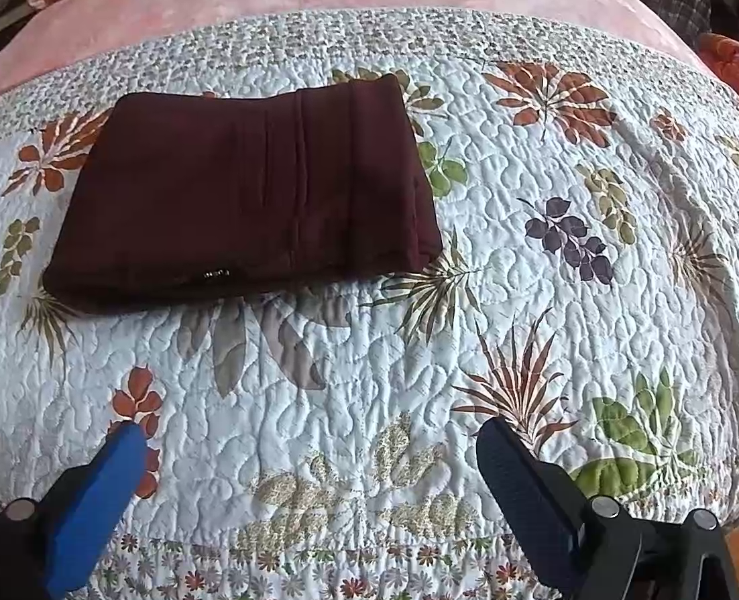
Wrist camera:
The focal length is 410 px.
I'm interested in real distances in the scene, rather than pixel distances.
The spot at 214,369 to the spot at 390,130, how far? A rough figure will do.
Best guess: 22 cm.

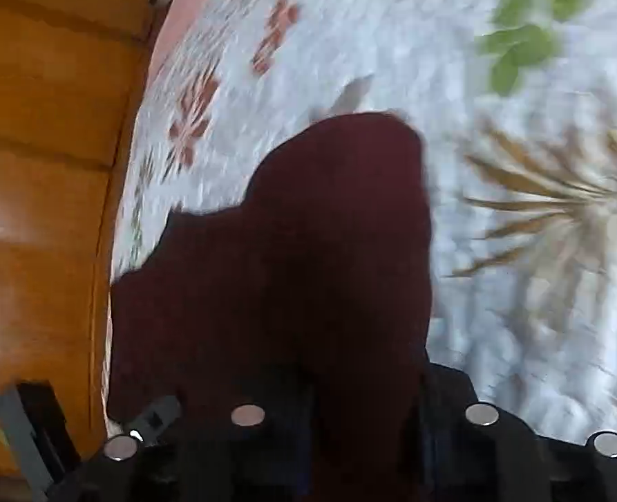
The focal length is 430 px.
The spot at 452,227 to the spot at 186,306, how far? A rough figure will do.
Best guess: 27 cm.

